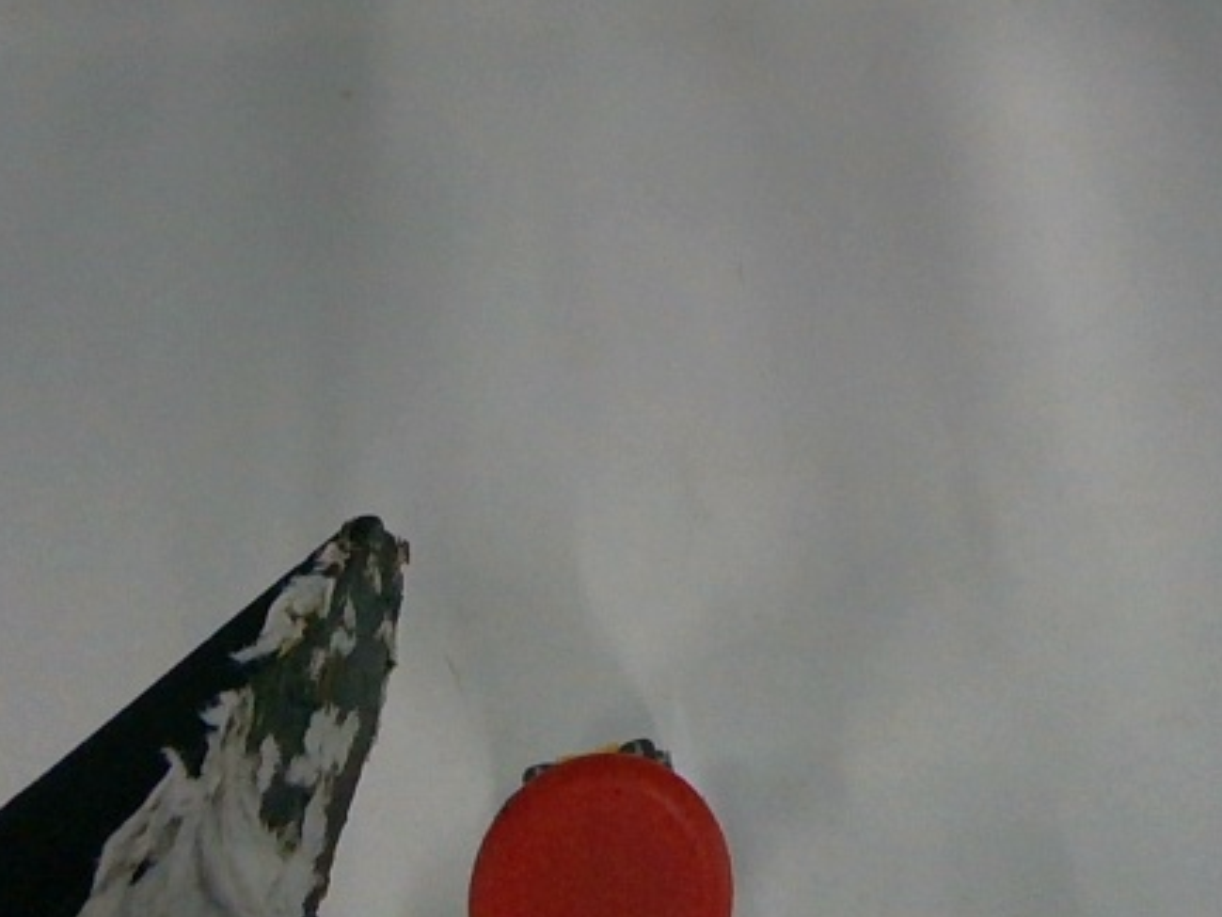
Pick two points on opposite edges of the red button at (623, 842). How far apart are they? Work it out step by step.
True size ~ 3.3 cm
Edges: (484, 842), (726, 842)
Size in pixels = 726 - 484 = 242 px
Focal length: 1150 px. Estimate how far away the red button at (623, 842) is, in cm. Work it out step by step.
Depth = focal length * true size / size in pixels = 1150 * 3.3 / 242 = 15.7 cm
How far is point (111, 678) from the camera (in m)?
0.233
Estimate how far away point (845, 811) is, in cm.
23.1
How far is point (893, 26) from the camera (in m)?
0.317
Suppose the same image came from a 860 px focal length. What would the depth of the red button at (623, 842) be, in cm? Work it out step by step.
Depth = focal length * true size / size in pixels = 860 * 3.3 / 242 = 11.7 cm
